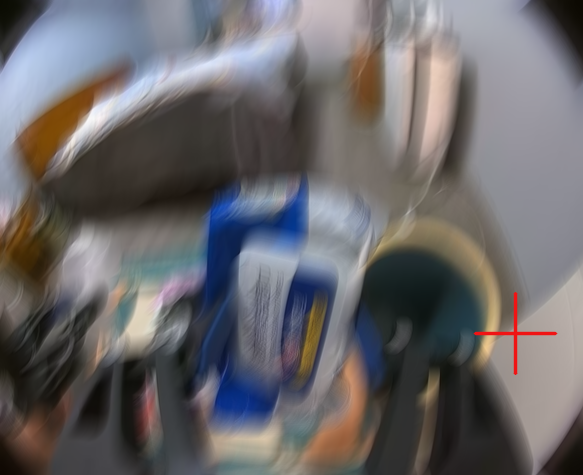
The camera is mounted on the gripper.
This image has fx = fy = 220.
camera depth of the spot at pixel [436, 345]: 14 in.
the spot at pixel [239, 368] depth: 5 in.
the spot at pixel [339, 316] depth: 4 in.
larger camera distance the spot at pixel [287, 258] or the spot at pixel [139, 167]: The spot at pixel [139, 167].
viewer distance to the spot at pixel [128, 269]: 16 in.
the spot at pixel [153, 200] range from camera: 39 in.
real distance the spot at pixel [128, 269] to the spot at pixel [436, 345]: 27 in.
